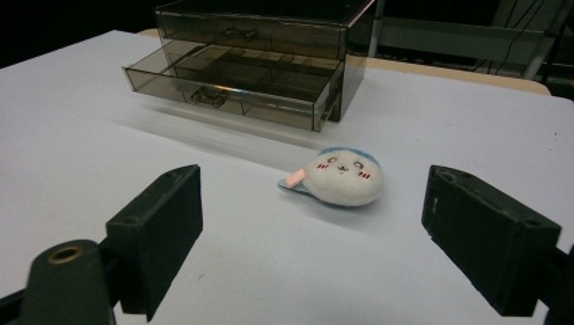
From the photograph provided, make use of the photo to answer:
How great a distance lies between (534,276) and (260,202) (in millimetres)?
197

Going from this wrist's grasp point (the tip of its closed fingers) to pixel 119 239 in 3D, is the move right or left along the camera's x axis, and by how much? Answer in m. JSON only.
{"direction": "left", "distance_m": 0.045}

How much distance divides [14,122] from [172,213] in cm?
41.2

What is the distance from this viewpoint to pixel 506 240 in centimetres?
6.6

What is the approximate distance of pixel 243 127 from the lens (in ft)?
1.091

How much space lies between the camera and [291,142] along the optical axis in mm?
308

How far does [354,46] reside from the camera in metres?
0.303

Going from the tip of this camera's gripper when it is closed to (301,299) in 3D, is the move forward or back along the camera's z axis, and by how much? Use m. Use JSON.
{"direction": "forward", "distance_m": 0.071}

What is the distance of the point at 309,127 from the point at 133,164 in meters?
0.175

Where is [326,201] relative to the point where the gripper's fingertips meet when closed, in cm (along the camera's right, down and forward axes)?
(2.2, 2.3, 11.4)

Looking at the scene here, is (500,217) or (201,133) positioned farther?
(201,133)

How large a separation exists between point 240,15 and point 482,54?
1.602 m

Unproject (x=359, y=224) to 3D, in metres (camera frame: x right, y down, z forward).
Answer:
(0.056, 0.048, 0.226)

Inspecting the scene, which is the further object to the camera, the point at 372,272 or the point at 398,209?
the point at 398,209

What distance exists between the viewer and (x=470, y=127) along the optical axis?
0.318 meters

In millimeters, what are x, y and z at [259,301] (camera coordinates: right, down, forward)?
(-17, 87, 183)

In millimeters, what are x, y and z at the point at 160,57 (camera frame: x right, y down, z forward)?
(-155, -129, 360)

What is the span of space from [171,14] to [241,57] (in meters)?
0.096

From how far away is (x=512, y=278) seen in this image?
0.214 ft

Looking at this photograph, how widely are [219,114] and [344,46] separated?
0.540ft

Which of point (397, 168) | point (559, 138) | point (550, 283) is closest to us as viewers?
point (550, 283)

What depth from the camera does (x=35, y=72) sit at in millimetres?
469

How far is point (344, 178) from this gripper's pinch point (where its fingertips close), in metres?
0.112

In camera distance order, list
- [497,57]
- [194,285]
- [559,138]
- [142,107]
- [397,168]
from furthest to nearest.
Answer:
[497,57] → [142,107] → [559,138] → [397,168] → [194,285]

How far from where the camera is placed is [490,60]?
5.316 ft

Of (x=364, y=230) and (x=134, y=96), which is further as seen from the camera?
(x=134, y=96)

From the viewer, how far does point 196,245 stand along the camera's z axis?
21.5 cm
